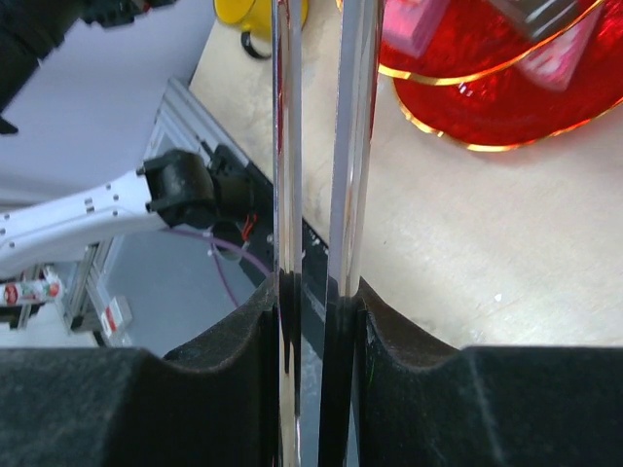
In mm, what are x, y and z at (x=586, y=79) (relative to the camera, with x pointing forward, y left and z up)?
(298, -212, 126)

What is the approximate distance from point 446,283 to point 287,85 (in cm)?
32.7

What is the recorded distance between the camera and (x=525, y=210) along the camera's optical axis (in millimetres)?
336

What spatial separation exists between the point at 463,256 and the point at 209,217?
296 millimetres

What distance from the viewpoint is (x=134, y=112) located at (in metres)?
0.686

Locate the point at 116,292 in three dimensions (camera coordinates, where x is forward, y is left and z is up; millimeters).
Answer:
(839, 446, -119)

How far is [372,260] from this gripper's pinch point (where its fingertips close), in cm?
29.5

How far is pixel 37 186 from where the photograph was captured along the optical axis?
67.5cm

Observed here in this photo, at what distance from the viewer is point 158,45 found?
62.7 cm

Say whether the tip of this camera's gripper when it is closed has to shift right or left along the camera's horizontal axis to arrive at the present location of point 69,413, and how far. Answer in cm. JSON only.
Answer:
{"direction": "left", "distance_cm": 1.9}

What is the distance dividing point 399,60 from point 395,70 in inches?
0.95

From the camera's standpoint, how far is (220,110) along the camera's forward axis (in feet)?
1.981

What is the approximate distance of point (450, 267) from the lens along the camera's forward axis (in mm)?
381

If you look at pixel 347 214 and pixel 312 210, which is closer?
pixel 347 214

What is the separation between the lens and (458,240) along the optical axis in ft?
1.230

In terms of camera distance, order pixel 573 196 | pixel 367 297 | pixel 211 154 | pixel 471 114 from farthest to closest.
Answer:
1. pixel 211 154
2. pixel 471 114
3. pixel 573 196
4. pixel 367 297

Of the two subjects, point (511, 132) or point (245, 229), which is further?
point (245, 229)

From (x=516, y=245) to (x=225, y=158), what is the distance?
420 mm

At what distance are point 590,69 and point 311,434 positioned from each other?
485 millimetres

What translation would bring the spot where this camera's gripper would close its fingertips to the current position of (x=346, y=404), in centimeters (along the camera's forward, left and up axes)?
(-4.3, -0.9, -3.0)

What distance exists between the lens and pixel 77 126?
64.4cm

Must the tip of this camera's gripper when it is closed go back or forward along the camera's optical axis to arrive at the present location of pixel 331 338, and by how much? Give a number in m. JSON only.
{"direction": "back", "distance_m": 0.046}

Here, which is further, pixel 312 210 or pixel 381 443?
pixel 312 210

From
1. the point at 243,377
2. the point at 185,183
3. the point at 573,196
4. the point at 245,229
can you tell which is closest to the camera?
the point at 243,377

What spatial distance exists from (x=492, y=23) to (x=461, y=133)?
0.372 ft

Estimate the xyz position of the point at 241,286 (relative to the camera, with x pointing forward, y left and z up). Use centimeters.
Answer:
(57.3, 11.4, -7.2)

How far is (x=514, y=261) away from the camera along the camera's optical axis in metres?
0.343
